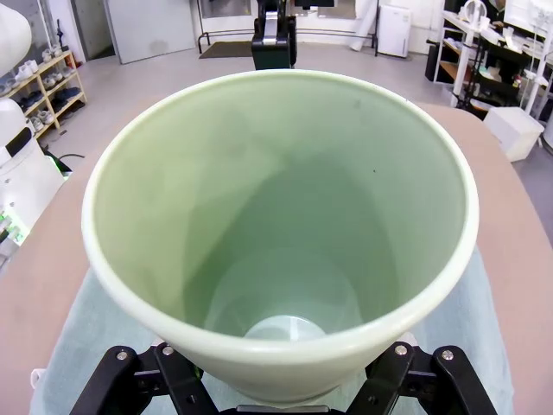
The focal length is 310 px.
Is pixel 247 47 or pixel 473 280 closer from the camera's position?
pixel 473 280

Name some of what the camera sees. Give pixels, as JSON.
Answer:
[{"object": "tumbler", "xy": [285, 225]}]

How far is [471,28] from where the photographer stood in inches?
68.27

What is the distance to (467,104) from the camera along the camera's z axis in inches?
83.01

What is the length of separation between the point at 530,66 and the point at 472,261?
2.591m

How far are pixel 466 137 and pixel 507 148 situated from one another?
1758mm

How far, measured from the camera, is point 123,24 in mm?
3034

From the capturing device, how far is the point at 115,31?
10.071ft

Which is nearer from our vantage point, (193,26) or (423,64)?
(423,64)

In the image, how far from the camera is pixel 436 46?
2360 millimetres

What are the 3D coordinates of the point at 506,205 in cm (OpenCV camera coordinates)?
(25.0, -1.0, 28.3)

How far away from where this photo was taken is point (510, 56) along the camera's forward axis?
156.9 centimetres

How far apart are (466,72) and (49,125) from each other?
11.759 feet

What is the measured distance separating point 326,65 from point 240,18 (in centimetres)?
131.2

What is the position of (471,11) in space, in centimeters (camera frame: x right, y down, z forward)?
(150.5, -160.0, 176.7)

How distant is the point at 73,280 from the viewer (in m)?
0.244

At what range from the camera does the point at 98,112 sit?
8.022 feet

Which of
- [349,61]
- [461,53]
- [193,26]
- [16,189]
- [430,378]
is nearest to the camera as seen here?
[430,378]
